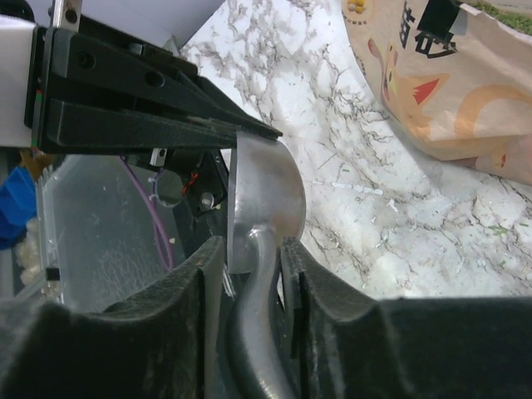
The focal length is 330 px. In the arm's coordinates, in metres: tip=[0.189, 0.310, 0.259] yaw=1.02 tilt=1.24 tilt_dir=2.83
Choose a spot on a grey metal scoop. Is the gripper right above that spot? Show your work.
Grey metal scoop: pixel (267, 191)
Spot straight below the gripper: (254, 241)
Gap right in the image ~ 0.003 m
Gap up in the image ~ 0.026 m
Image right, in the arm's axes = (cos(yaw), sin(yaw)) = (cos(1.02), sin(1.02)) = (0.523, 0.852)
Image up, in the arm's axes = (-sin(yaw), cos(yaw)) = (-0.852, 0.523)
Move = gap right * image right + gap up * image up = 0.003 * (0.523, 0.852) + 0.026 * (-0.852, 0.523) = (-0.021, 0.016) m
Goal = tip + move = (0.189, 0.310) + (-0.021, 0.016) = (0.168, 0.326) m
Distance to move = sqrt((-0.021)**2 + 0.016**2) = 0.026 m
Lined up (within 0.02 m)? 0.026 >= 0.02, so no
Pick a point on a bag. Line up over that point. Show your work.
Bag: pixel (445, 68)
Spot straight below the gripper: (254, 241)
Gap right in the image ~ 0.088 m
Gap up in the image ~ 0.115 m
Image right, in the arm's axes = (cos(yaw), sin(yaw)) = (cos(1.02), sin(1.02)) = (0.523, 0.852)
Image up, in the arm's axes = (-sin(yaw), cos(yaw)) = (-0.852, 0.523)
Move = gap right * image right + gap up * image up = 0.088 * (0.523, 0.852) + 0.115 * (-0.852, 0.523) = (-0.052, 0.135) m
Goal = tip + move = (0.189, 0.310) + (-0.052, 0.135) = (0.137, 0.445) m
Distance to move = sqrt((-0.052)**2 + 0.135**2) = 0.145 m
Lined up before the move (within 0.02 m)? 0.145 >= 0.02, so no
